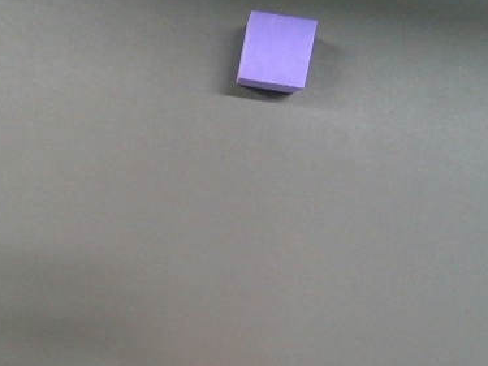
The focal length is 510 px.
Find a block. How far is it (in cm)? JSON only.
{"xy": [279, 42], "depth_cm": 46.2}
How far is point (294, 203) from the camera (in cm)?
54.7
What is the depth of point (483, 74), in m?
0.504
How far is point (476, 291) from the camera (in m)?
0.552
